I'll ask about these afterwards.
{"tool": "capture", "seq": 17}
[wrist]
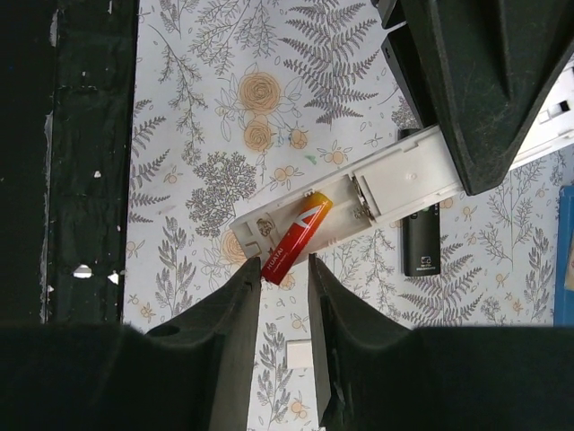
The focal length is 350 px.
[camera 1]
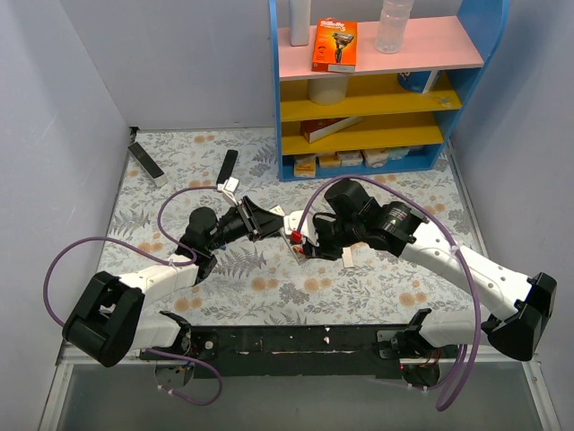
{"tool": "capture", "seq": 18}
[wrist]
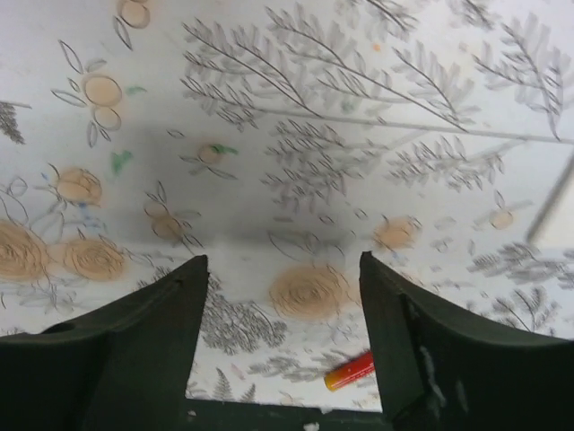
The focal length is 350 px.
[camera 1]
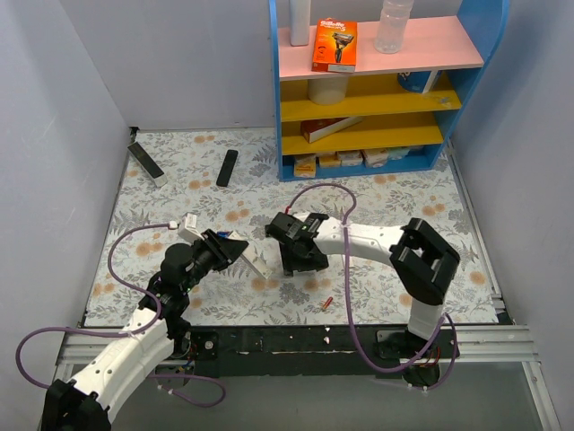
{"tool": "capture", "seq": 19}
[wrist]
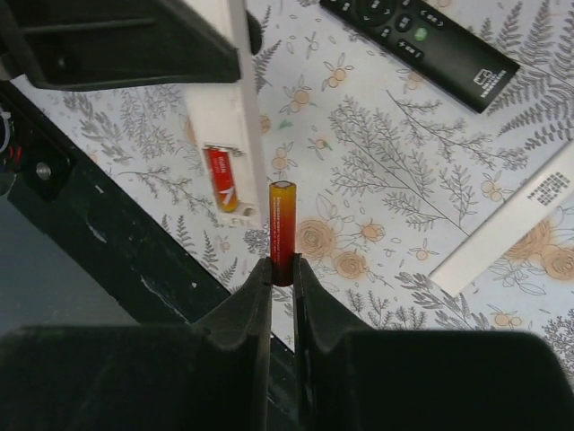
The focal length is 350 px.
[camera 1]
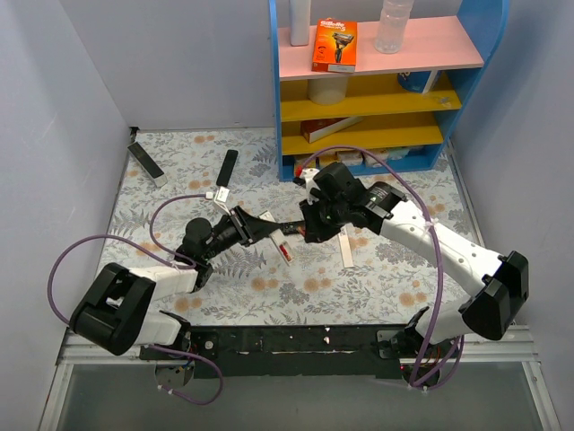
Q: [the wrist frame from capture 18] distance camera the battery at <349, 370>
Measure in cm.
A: 21.8 cm
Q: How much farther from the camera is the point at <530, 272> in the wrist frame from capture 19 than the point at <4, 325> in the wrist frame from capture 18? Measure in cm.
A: 9.7 cm
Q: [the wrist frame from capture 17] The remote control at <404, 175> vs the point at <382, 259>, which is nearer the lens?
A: the remote control at <404, 175>
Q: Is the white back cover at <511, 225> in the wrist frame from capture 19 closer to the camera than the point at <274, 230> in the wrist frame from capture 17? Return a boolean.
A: false
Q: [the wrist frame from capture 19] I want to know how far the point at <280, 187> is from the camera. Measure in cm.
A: 13.1 cm
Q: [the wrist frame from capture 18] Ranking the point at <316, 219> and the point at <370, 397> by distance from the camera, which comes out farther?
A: the point at <370, 397>
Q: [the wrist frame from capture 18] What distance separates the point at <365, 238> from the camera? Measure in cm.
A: 16.3 cm
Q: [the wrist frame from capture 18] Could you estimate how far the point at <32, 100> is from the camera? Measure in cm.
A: 12.5 cm
